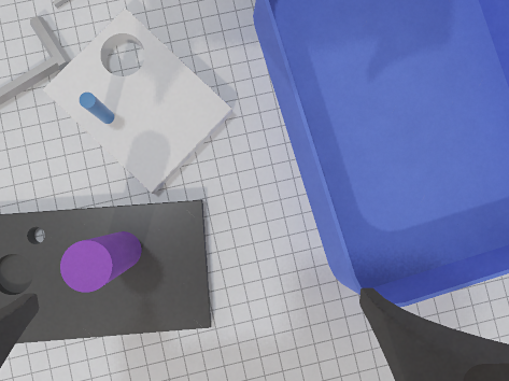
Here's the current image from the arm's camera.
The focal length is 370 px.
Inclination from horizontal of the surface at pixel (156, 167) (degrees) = 0
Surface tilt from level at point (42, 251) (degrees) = 0
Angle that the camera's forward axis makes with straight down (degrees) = 6
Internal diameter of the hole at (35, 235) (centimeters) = 1
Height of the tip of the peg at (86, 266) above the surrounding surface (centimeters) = 5
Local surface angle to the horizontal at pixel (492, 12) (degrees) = 90
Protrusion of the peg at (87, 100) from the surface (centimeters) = 3
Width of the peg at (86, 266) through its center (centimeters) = 2
